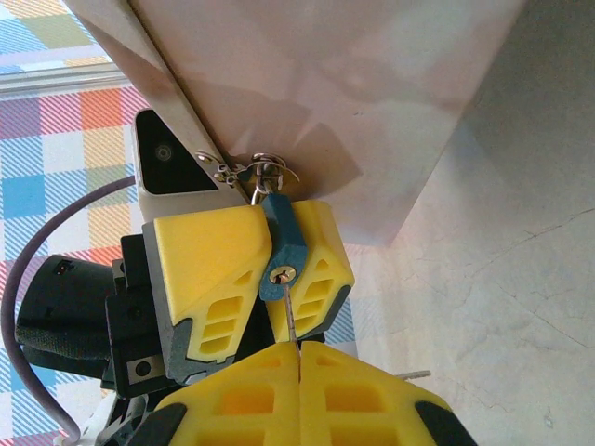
Input: Tell me if the spot at (530, 281) is farther away than the spot at (46, 174). (yes/no)
Output: No.
Input: Say the depth of the spot at (30, 367). I need it in m. Use a full sentence.
Output: As far as I can tell, the spot at (30, 367) is 0.206 m from the camera.
Input: Please determine how far apart the spot at (30, 367) and the spot at (513, 286) are. I need it in m. Use a full sentence.
Output: Measured point to point, the spot at (30, 367) and the spot at (513, 286) are 0.272 m apart.
Input: What's the camera depth reading for the spot at (502, 200)? I need it in m. Use a full sentence.
Output: Along the camera's viewing axis, the spot at (502, 200) is 0.194 m out.
Input: Depth of the spot at (513, 286) from the viewer? I need it in m. Use a full sentence.
Output: The distance between the lens and the spot at (513, 286) is 0.193 m.
Input: Estimate how far from the lens the spot at (207, 381) is. I need it in m. Use a full sentence.
Output: Seen from the camera, the spot at (207, 381) lies at a depth of 0.072 m.
Input: distance from camera to the spot at (87, 214)? I need it in m. Use a full sentence.
Output: The depth of the spot at (87, 214) is 0.768 m.
Input: What distance separates the spot at (87, 214) from the spot at (46, 174)? I need it in m. Use a full sentence.
Output: A straight line from the spot at (87, 214) to the spot at (46, 174) would be 0.127 m long.
